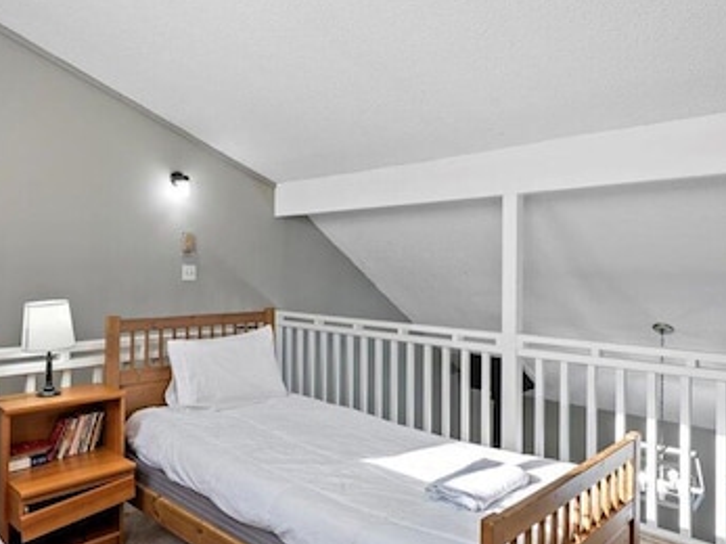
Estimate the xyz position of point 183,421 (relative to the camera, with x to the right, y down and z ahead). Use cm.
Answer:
(-95, 78, 286)

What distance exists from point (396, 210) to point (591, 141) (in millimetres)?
1571

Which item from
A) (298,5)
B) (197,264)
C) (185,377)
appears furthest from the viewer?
(197,264)

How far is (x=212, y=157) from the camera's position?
4.21m

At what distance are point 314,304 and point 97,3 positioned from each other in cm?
291

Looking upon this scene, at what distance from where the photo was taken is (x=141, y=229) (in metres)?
3.75

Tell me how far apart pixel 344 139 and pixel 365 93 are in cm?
57

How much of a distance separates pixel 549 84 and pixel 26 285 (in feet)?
9.91

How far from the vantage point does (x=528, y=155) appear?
3382 mm

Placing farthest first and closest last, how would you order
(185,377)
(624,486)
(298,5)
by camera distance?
(185,377) → (298,5) → (624,486)

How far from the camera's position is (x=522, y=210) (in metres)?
3.52

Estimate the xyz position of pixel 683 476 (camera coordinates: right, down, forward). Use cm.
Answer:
(157, 103, 307)

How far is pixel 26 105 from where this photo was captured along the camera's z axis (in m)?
3.22

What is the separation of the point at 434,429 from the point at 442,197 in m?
1.91

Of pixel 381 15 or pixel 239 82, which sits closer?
pixel 381 15

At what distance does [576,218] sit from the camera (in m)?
3.73

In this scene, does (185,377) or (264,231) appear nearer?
(185,377)

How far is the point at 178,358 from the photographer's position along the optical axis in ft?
10.3

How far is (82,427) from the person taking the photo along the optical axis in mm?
2721

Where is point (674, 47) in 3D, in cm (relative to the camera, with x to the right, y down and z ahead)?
(119, -87, 249)

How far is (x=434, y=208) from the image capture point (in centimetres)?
422

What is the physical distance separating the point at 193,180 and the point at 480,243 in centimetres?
212

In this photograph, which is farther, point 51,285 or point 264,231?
point 264,231
